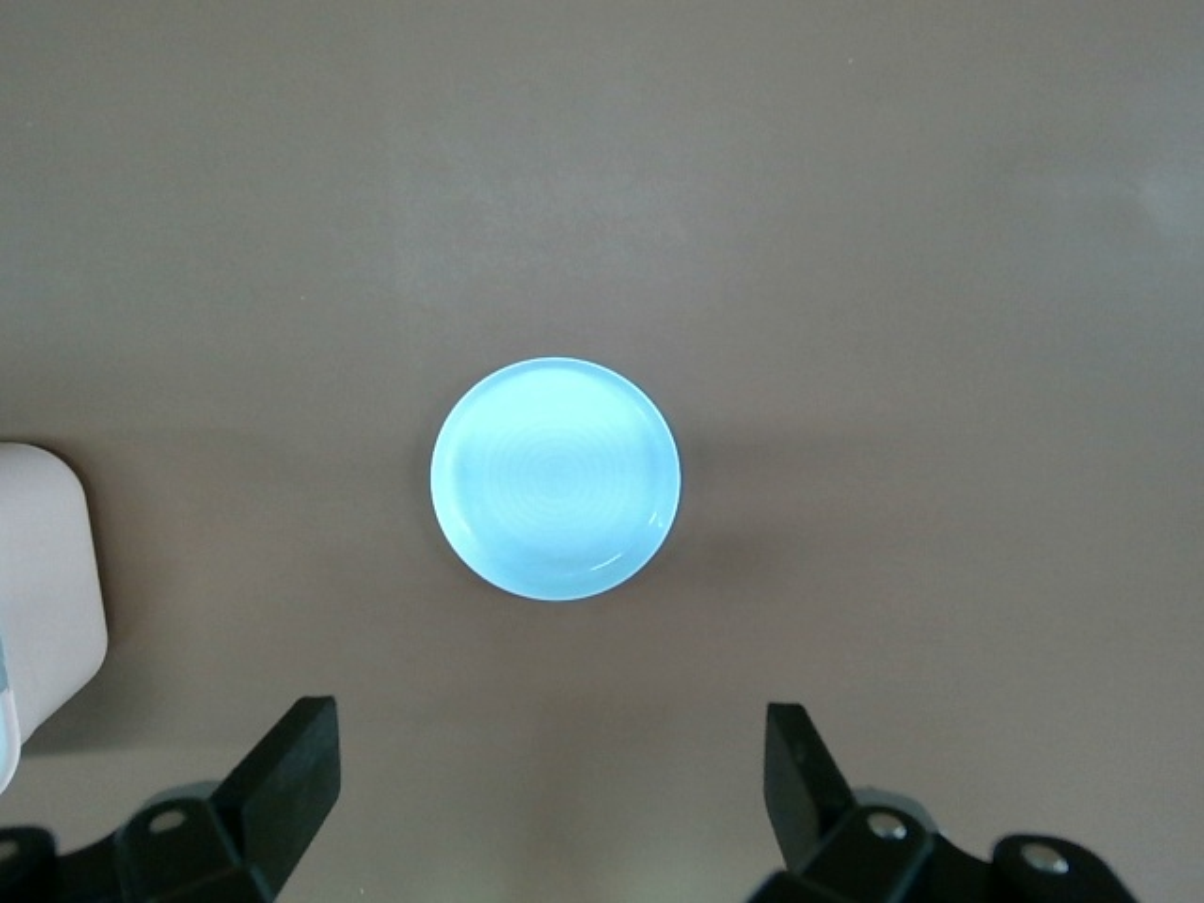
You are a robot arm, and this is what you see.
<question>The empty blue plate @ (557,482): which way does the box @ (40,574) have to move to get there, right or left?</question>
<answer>right</answer>
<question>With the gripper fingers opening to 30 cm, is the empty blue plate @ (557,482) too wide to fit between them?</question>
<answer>nope</answer>
